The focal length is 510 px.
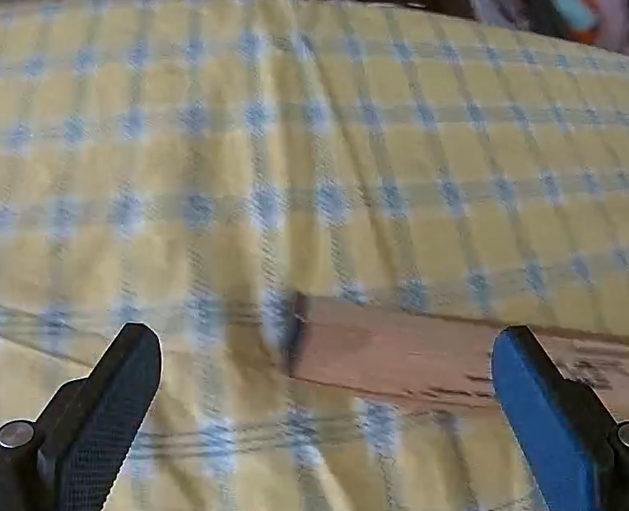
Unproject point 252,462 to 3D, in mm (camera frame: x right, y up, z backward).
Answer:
(-21, -71, -163)

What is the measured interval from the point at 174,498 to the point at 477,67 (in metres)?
0.264

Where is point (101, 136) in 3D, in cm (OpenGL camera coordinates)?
(-9.7, 5.2, -21.2)

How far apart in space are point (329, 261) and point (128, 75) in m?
0.136

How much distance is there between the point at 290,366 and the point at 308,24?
190 mm

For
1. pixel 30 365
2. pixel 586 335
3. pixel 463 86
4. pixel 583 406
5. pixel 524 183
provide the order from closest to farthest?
pixel 583 406 < pixel 30 365 < pixel 586 335 < pixel 524 183 < pixel 463 86

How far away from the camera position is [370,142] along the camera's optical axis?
0.232 meters

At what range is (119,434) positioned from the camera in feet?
0.297

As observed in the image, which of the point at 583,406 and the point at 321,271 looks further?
the point at 321,271

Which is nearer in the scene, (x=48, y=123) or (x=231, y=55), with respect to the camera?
(x=48, y=123)

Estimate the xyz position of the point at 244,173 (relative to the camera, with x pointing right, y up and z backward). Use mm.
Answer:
(-30, 35, -214)

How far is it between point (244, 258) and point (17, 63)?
6.65 inches

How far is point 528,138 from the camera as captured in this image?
250 mm

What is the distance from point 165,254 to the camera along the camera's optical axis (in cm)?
19.2

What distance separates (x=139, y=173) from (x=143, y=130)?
0.024m

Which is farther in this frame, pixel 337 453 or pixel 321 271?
pixel 321 271

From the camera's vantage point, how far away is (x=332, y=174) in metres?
0.220

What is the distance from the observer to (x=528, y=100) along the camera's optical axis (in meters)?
0.265

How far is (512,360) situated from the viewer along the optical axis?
10.1 centimetres

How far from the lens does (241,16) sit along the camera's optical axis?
254 mm

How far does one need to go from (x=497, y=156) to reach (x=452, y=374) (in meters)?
0.126

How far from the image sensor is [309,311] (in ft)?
0.536

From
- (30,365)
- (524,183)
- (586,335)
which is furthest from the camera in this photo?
(524,183)
